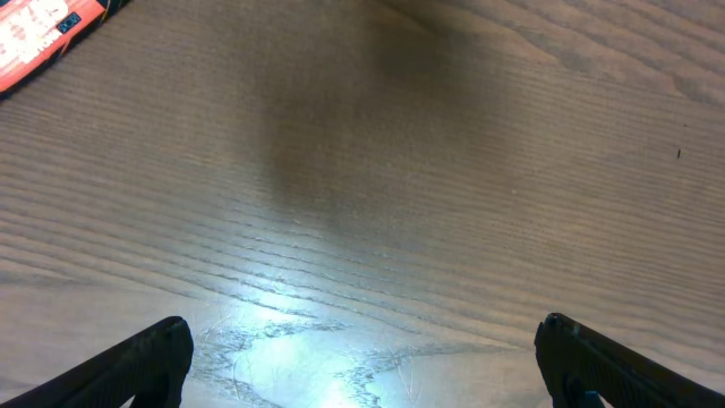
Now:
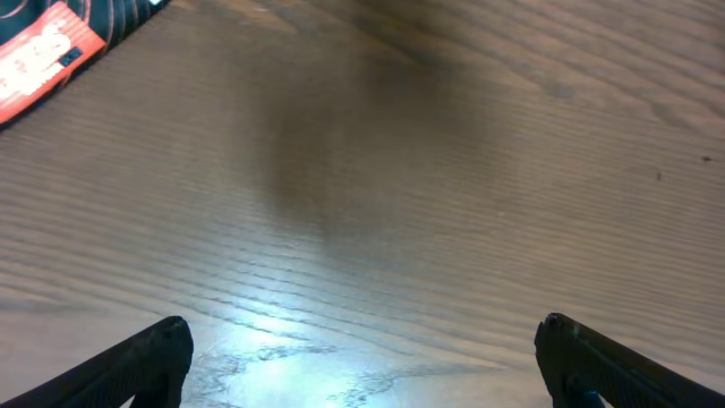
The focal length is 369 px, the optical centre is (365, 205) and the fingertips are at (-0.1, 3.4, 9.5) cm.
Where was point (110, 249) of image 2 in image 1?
[115, 224]
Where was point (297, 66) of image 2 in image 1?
[304, 35]
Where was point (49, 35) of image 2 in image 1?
[45, 0]
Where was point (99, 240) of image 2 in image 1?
[103, 215]
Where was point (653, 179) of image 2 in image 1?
[673, 157]
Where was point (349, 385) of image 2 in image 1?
[356, 363]
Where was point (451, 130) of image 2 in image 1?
[463, 104]
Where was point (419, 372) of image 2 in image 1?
[427, 350]
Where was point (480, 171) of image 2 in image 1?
[493, 147]
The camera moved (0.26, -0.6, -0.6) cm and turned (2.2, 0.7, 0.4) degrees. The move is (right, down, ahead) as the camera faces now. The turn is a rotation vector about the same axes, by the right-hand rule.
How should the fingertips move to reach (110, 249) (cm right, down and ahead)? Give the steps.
Match in image 1: (115, 224)
Lens distortion: small
Corrected for the turn = (115, 224) rotated by (-2.2, -0.7, -0.4) degrees = (108, 240)
Disparity in y = 240 - 249 = -9 px, too small to triangulate
Estimated depth ≈ 20.9 cm
Right of the camera ≈ -14.6 cm
Down from the camera ≈ 2.6 cm
From the fingertips = (right, down, depth) - fingertips = (-14.6, 2.6, 20.9) - (-0.1, 3.4, 9.5) = (-14.5, -0.8, 11.4) cm
If I closed now, would that point be between the fingertips? no
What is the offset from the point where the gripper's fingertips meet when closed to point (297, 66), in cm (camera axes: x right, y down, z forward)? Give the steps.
Match in image 1: (304, 35)
Lens distortion: small
Corrected for the turn = (304, 35) rotated by (-2.2, -0.7, -0.4) degrees = (299, 52)
Disparity in y = 52 - 66 = -14 px
Pixels from centre = 52 - 205 = -153 px
Depth = (focal length * move down - pixels from centre * move ahead) / disparity = (369 * (-0.6) - (-153) * (-0.6)) / (-14) = (-221.4 - 91.8) / (-14) = -313.2 / (-14) = 22.4 cm
Right of the camera = (x - centre x) * depth / focal length = (297 - 365) * 22.4 / 369 = -4.1 cm
Down from the camera = (y - centre y) * depth / focal length = (66 - 205) * 22.4 / 369 = -8.4 cm
From the fingertips = (right, down, depth) - fingertips = (-4.1, -8.4, 22.4) - (-0.1, 3.4, 9.5) = (-4.0, -11.8, 12.9) cm
If I closed now, would that point be between the fingertips? no
